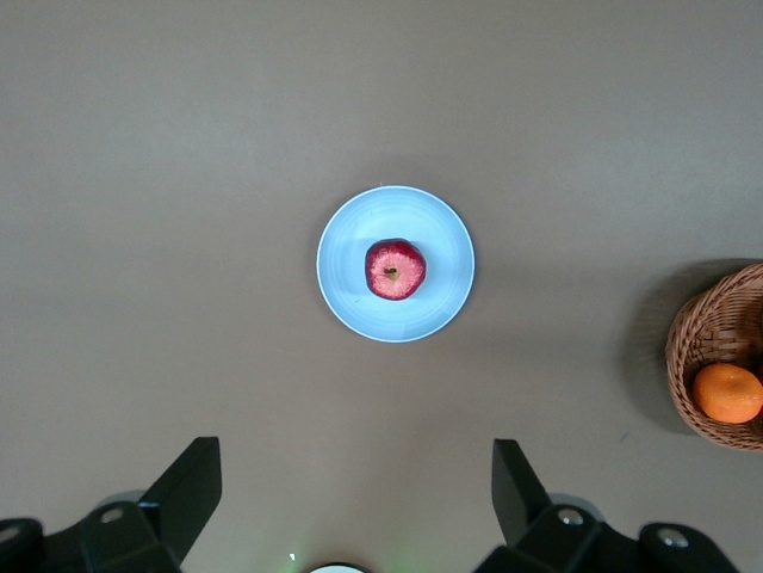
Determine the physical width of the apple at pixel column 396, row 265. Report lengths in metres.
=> 0.068m
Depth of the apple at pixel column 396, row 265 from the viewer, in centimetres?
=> 52.5cm
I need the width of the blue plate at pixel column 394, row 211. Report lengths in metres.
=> 0.198m
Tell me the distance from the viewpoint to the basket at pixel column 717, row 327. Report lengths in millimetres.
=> 597mm
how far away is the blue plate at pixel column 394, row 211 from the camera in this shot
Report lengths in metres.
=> 0.586m
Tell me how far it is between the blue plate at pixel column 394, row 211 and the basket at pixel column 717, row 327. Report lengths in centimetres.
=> 44.7cm
